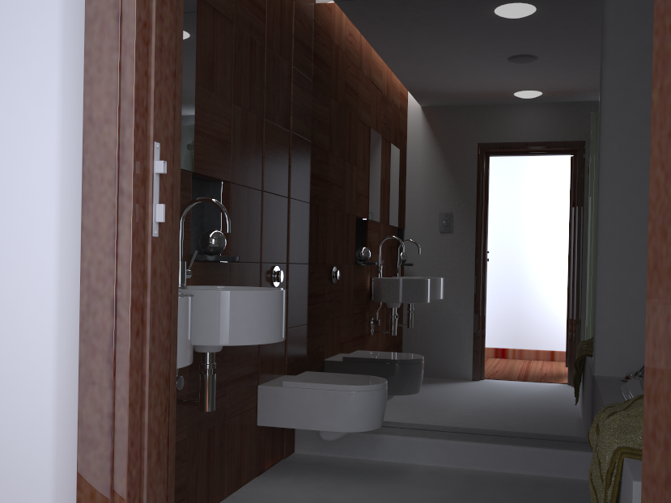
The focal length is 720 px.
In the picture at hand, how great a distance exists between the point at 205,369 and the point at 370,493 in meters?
1.03

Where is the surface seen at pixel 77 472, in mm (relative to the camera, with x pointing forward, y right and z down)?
(1034, -368, 317)

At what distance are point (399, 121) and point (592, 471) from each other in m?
2.02

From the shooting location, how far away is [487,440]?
11.1 feet

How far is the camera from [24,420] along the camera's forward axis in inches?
44.3

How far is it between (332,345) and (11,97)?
2725 millimetres

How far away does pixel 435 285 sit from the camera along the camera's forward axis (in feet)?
11.7

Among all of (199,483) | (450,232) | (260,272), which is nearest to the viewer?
(199,483)

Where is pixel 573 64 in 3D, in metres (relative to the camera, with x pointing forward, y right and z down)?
(3.40, 1.13, -0.89)

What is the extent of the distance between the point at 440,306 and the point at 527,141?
0.91 metres

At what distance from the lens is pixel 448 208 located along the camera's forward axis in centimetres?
356

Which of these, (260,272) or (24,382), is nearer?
(24,382)

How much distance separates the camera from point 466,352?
3.52m

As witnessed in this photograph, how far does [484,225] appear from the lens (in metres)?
3.51

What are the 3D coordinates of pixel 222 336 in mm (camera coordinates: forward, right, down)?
(2162, -337, 256)

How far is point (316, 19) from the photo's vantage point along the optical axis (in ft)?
12.4

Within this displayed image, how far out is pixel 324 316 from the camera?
3742 mm

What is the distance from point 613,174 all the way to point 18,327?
2906 millimetres

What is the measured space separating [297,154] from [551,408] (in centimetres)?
175

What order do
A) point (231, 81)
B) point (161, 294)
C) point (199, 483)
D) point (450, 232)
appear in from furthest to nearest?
point (450, 232) > point (231, 81) > point (199, 483) > point (161, 294)

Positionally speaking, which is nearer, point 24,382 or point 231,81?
point 24,382

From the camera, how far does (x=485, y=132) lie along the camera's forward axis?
3.52 meters

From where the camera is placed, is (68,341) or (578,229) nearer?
(68,341)
